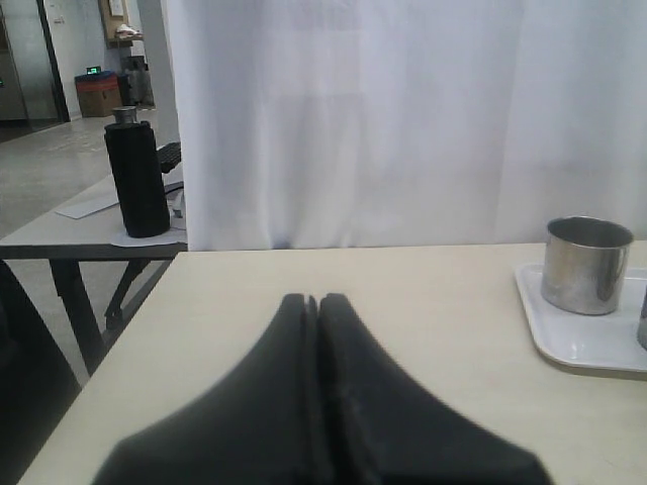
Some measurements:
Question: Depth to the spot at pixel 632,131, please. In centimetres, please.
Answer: 64.0

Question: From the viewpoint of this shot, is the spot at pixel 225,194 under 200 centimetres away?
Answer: Yes

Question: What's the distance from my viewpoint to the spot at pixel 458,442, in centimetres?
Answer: 6.0

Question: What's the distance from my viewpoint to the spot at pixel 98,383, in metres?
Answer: 0.461

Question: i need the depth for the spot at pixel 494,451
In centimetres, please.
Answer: 5.8

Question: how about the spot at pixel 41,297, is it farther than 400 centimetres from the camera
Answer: No

